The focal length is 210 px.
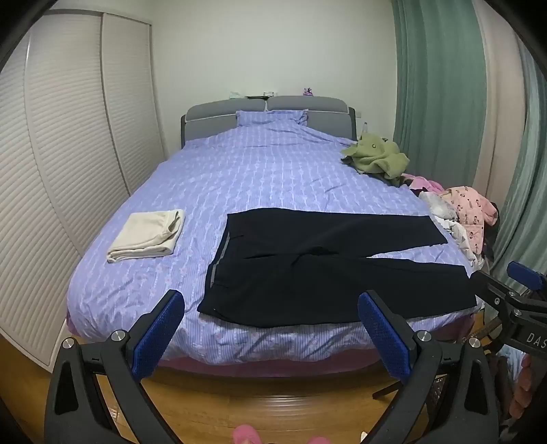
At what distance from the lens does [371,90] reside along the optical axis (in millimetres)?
1852

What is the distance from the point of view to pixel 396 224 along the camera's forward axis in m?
0.763

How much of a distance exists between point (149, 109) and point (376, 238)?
8.575 ft

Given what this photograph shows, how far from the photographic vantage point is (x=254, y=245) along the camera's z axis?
686 mm

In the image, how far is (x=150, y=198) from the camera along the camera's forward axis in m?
1.012

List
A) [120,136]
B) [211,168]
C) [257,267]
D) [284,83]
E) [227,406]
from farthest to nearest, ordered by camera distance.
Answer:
[284,83] > [120,136] > [211,168] > [227,406] > [257,267]

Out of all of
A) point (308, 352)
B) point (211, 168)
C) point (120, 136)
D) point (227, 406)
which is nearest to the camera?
point (308, 352)

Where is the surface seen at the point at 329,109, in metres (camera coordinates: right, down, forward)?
(0.605, -1.283, 1.886)

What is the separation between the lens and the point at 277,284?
558mm

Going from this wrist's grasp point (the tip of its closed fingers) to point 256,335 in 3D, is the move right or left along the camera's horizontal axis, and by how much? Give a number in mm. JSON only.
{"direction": "left", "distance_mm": 38}

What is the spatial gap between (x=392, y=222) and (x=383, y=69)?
87.00 inches

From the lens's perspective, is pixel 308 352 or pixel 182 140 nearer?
pixel 308 352

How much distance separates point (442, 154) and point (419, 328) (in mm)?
1733

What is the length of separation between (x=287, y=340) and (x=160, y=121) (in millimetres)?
2767

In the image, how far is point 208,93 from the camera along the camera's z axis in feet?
6.501

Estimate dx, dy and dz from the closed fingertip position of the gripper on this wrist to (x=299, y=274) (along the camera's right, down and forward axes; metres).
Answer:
(0.078, 0.085, 0.448)

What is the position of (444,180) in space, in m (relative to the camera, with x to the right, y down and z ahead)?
(1.566, -0.461, 1.389)

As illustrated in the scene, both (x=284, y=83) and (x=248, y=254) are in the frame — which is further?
(x=284, y=83)

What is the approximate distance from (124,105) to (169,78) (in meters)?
0.744

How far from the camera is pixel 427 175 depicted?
162.9 cm

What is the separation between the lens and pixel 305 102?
1884mm

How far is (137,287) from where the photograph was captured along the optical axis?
1.901 feet

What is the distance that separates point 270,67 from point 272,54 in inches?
7.12

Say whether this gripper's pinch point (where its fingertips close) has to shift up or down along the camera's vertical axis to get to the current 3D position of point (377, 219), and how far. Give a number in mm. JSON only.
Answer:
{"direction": "up", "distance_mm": 86}

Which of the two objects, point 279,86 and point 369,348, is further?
point 279,86

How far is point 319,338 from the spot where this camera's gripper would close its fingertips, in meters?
0.445

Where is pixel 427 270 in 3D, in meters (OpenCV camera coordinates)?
(0.538, 0.134, 0.570)
